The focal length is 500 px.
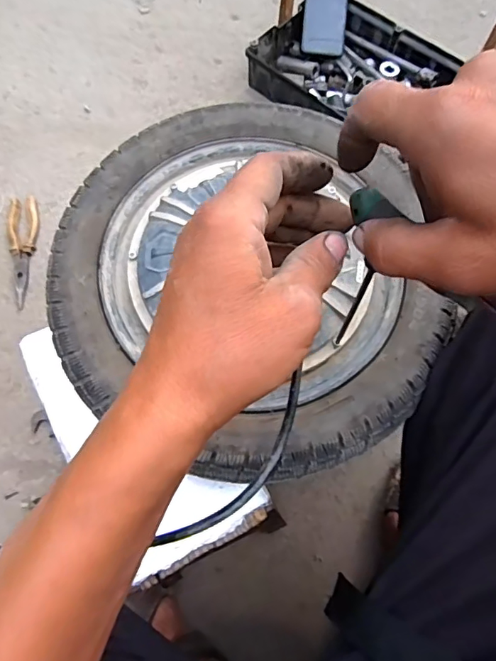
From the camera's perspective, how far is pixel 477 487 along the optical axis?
1.186 feet

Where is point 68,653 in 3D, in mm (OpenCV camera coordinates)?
(-68, 123, 189)

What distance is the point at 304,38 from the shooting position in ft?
2.758

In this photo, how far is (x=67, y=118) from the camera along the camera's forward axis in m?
0.845

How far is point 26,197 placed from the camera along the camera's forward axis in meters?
0.795

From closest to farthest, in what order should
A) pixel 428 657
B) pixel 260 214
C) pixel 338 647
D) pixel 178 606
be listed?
1. pixel 260 214
2. pixel 428 657
3. pixel 338 647
4. pixel 178 606

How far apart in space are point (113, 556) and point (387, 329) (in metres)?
0.300

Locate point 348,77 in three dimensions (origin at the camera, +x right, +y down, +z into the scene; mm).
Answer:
(171, -430, 843)

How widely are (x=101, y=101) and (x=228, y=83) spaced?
22.8cm

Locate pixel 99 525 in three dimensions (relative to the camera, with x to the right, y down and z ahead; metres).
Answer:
(-0.055, 0.072, 0.183)

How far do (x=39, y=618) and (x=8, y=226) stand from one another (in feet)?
2.367

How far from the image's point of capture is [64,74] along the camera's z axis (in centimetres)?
86.9

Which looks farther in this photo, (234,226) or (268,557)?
(268,557)

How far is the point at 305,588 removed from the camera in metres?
0.628

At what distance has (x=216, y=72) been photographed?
88.7cm

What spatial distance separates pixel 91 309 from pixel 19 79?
68.9 cm

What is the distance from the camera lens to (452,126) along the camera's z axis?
0.182 meters

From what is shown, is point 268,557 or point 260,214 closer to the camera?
point 260,214

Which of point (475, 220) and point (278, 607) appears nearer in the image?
point (475, 220)

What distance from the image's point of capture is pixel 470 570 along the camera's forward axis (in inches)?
13.77

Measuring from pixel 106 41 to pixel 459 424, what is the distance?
35.40 inches

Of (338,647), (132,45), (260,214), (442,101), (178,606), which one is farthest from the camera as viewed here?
(132,45)

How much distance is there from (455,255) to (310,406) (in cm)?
21.6
